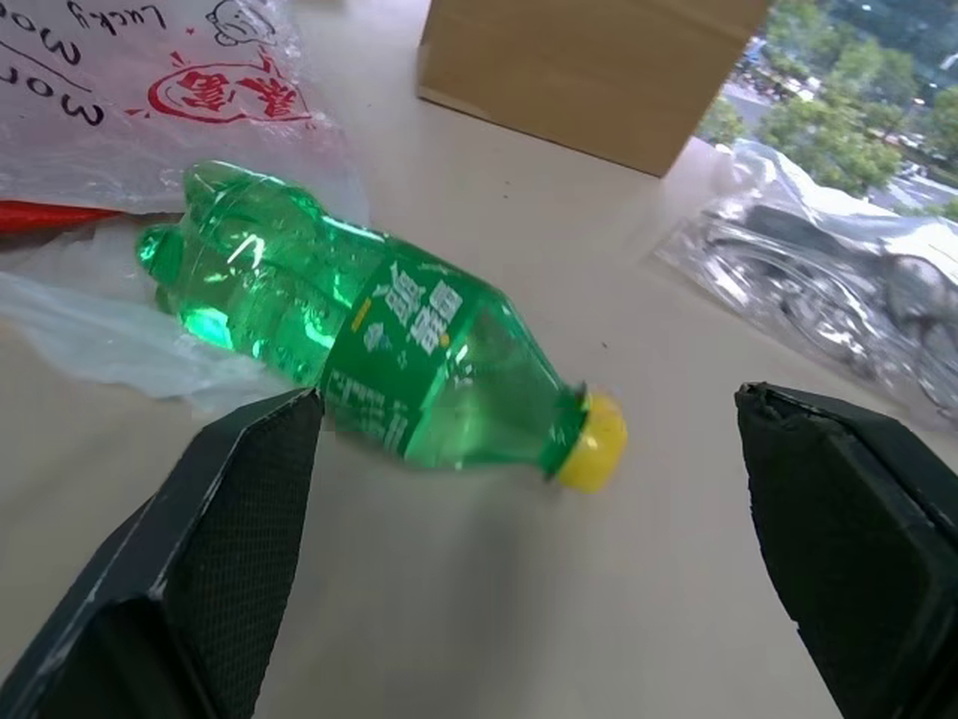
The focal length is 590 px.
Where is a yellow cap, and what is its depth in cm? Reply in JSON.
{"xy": [587, 471], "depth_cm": 18.4}
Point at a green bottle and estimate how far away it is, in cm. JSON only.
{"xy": [424, 363], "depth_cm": 16.6}
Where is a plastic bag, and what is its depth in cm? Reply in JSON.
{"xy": [124, 90], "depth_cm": 21.5}
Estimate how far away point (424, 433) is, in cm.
17.3
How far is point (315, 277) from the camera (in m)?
0.172
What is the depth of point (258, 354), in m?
0.180
